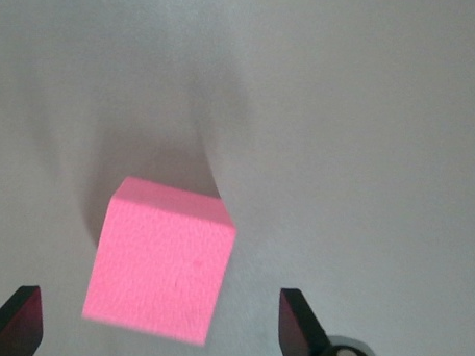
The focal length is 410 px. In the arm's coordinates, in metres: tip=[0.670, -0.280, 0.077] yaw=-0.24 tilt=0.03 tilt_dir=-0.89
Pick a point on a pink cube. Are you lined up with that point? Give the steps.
Pink cube: at (167, 236)
Where the gripper would land: (162, 287)
Gap right in the image ≈ 0.003 m
Gap up in the image ≈ 0.024 m
Image right, in the arm's axes = (cos(yaw), sin(yaw)) = (cos(-0.24), sin(-0.24)) = (0.971, -0.238)
Image up, in the arm's axes = (-sin(yaw), cos(yaw)) = (0.238, 0.971)
Move = gap right × image right + gap up × image up = 0.003 × (0.971, -0.238) + 0.024 × (0.238, 0.971) = (0.009, 0.023) m
New position = tip + move = (0.670, -0.280) + (0.009, 0.023) = (0.679, -0.257) m
Length of the move = √(0.009² + 0.023²) = 0.025 m
Lined up (within 0.02 m)? 0.025 ≥ 0.02, so no
